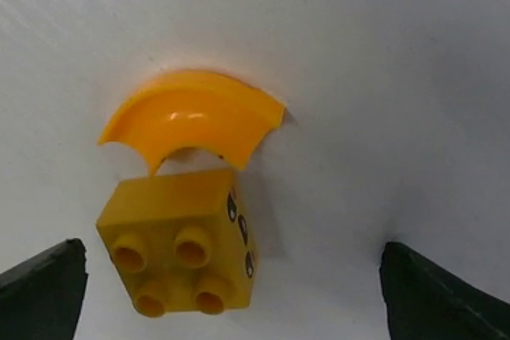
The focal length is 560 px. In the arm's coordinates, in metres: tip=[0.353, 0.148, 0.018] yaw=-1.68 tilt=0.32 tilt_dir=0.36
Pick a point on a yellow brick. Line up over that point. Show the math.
Yellow brick: at (174, 233)
Going straight down, the gripper lands at: (230, 252)
Offset right in the image ≈ -0.010 m
Offset up in the image ≈ 0.017 m
Image right, in the arm's axes = (cos(yaw), sin(yaw)) = (cos(-1.68), sin(-1.68)) = (-0.109, -0.994)
Image up, in the arm's axes = (-sin(yaw), cos(yaw)) = (0.994, -0.109)
Move = offset right · image right + offset up · image up = -0.010 · (-0.109, -0.994) + 0.017 · (0.994, -0.109) = (0.018, 0.008) m
Target = tip + move = (0.353, 0.148) + (0.018, 0.008) = (0.371, 0.156) m
Length of the move = √(0.018² + 0.008²) = 0.01970 m
Lined up before moving (within 0.02 m)? 0.01970 < 0.02, so yes
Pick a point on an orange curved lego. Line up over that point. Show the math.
Orange curved lego: at (184, 109)
Going straight down, the gripper lands at: (230, 252)
Offset right in the image ≈ -0.010 m
Offset up in the image ≈ 0.042 m
Image right, in the arm's axes = (cos(yaw), sin(yaw)) = (cos(-1.68), sin(-1.68)) = (-0.109, -0.994)
Image up, in the arm's axes = (-sin(yaw), cos(yaw)) = (0.994, -0.109)
Move = offset right · image right + offset up · image up = -0.010 · (-0.109, -0.994) + 0.042 · (0.994, -0.109) = (0.043, 0.005) m
Target = tip + move = (0.353, 0.148) + (0.043, 0.005) = (0.396, 0.153) m
Length of the move = √(0.043² + 0.005²) = 0.043 m
Lined up before moving (within 0.02 m)? 0.043 ≥ 0.02, so no
